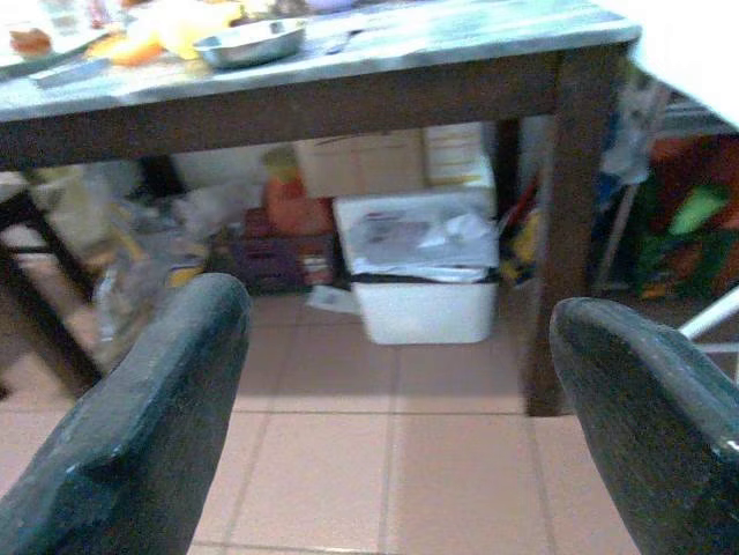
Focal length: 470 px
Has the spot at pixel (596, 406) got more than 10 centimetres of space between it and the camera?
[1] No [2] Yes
1
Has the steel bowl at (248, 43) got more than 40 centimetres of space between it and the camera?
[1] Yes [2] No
1
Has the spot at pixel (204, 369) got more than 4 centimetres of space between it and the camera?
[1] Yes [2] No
1
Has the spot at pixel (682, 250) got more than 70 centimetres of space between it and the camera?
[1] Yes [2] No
1
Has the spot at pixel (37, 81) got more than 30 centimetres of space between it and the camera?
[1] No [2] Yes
2
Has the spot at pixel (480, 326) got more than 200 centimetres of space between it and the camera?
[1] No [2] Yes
1
